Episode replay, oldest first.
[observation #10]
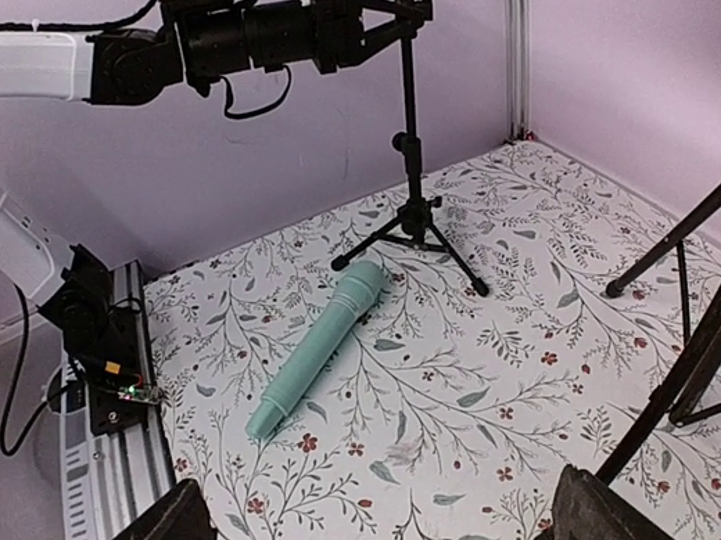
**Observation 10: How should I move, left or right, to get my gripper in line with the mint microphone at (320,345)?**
left

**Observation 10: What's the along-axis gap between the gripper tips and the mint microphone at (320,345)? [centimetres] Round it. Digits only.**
33

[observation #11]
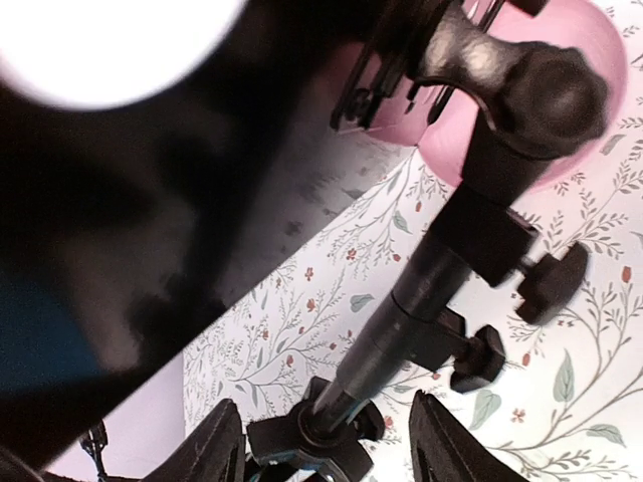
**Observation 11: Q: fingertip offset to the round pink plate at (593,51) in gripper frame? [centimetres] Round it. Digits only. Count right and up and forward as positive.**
(20, 14, 16)

